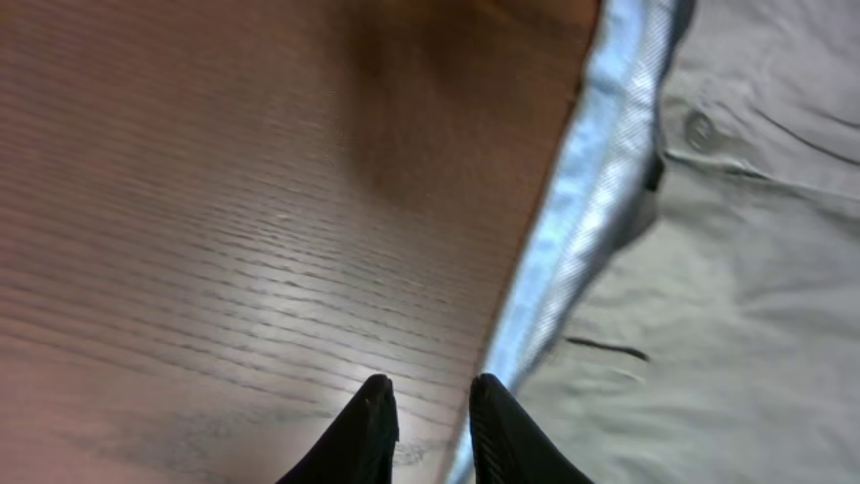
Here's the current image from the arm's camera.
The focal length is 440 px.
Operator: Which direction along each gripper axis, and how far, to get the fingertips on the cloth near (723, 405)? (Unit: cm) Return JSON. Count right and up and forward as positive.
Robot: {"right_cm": 15.6, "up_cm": -10.8, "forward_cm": 9.9}
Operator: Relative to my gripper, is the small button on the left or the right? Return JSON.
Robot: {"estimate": "right"}
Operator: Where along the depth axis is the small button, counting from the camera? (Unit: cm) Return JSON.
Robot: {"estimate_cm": 19.1}
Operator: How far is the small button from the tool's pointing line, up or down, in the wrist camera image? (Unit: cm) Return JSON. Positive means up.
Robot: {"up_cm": 3.2}
